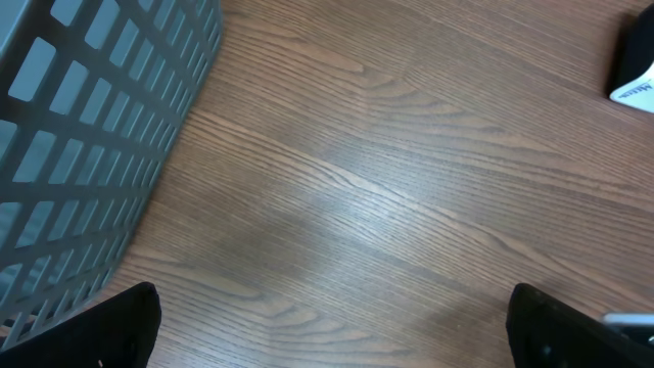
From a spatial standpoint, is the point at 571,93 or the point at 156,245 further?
the point at 571,93

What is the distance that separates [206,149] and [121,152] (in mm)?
128

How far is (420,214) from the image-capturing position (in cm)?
38.1

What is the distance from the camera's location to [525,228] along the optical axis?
1.284 feet

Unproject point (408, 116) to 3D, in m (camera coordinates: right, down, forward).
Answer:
(0.092, -0.080, 0.386)

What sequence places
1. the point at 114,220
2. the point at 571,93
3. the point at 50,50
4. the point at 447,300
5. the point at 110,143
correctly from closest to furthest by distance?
the point at 50,50, the point at 110,143, the point at 114,220, the point at 447,300, the point at 571,93

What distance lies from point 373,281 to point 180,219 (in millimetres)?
224

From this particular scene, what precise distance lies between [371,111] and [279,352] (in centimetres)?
28.7

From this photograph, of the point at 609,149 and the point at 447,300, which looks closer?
the point at 447,300

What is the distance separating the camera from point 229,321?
1.176ft

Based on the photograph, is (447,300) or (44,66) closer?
(44,66)

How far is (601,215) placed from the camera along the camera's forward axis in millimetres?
400

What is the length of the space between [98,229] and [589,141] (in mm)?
528

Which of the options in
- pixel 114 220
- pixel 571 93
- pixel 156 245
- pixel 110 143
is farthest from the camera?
pixel 571 93

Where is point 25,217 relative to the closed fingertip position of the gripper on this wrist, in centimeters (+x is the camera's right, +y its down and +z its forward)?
(-15.2, -1.8, 7.0)

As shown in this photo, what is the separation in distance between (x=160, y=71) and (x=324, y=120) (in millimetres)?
179

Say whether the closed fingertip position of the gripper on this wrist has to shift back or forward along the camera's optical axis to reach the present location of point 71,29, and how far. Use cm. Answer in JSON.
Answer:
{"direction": "forward", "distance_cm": 4.9}

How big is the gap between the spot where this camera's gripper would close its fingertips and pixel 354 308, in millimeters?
295

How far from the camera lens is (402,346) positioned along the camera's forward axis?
0.373 meters

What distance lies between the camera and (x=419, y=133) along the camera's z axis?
0.386 metres

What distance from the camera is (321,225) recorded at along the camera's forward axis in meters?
0.371

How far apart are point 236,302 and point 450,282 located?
0.241 metres

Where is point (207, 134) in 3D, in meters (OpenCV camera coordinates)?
(-0.134, -0.056, 0.366)

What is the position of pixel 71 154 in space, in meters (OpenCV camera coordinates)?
(-0.142, -0.017, 0.181)

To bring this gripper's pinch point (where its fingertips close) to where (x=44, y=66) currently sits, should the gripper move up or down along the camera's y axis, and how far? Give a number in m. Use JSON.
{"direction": "up", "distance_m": 0.084}

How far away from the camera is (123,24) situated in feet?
0.585

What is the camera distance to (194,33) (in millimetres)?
277
